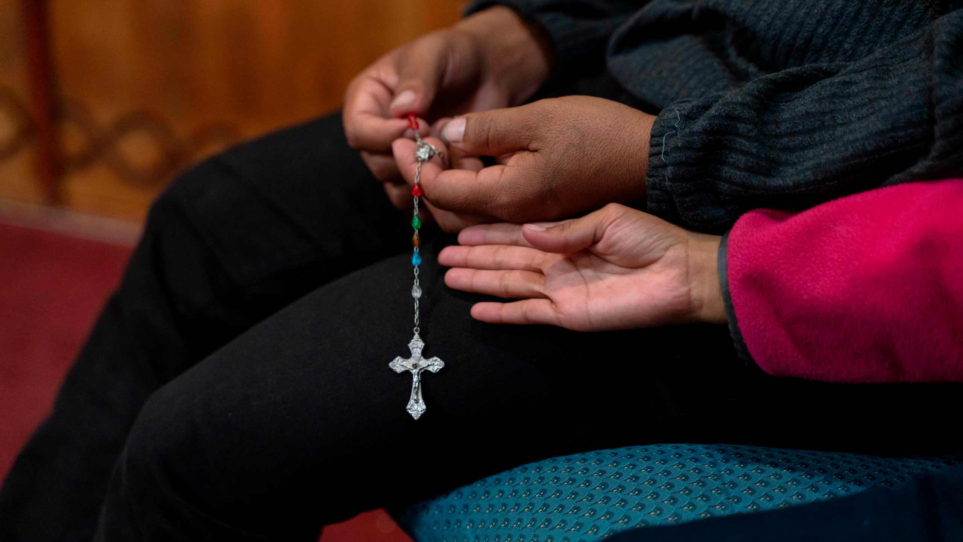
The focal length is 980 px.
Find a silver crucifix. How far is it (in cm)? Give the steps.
Location: (416, 372)
Edge pixels: (415, 419), (416, 334)
Size in pixels = sqrt((416 - 415)^2 + (419 - 334)^2) = 85 px
True size: about 4.9 cm
Distance from the camera = focal length * true size / size in pixels = 980 * 4.9 / 85 = 56.5 cm
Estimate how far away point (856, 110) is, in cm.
51.4
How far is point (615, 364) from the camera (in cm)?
58.4
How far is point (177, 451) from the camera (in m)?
0.57
